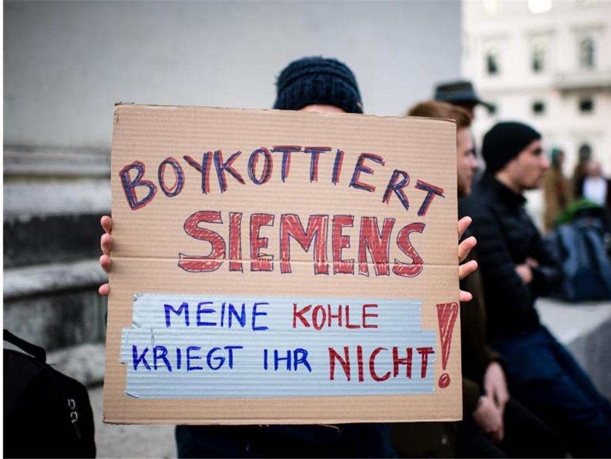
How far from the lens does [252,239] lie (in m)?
1.44

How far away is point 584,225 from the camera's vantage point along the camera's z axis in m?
5.56

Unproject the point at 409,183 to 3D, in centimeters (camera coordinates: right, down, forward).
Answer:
(24, -11, 150)

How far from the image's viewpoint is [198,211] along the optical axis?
143 centimetres

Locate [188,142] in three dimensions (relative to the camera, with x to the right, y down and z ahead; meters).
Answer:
(-0.26, -0.20, 1.44)

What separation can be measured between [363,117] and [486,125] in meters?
34.7

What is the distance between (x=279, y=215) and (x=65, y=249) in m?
2.26

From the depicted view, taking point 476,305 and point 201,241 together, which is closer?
point 201,241

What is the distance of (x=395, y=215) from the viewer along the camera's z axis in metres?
1.49

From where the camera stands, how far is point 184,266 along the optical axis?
1417 millimetres

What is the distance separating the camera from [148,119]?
143cm

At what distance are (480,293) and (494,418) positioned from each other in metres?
0.47

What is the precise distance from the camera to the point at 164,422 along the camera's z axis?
1404 mm

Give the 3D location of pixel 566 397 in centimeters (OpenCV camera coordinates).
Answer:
(109, 70, 266)

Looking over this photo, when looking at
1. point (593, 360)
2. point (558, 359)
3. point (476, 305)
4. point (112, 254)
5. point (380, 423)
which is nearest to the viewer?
point (112, 254)

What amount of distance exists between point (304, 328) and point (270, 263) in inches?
6.5

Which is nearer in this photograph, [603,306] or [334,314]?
[334,314]

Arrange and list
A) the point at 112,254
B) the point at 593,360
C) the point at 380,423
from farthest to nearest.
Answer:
the point at 593,360 → the point at 380,423 → the point at 112,254

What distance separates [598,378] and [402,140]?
3.94 metres

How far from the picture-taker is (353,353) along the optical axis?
147 centimetres

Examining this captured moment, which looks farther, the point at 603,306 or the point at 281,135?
the point at 603,306

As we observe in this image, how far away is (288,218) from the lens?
145cm

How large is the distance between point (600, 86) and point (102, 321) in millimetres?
40782
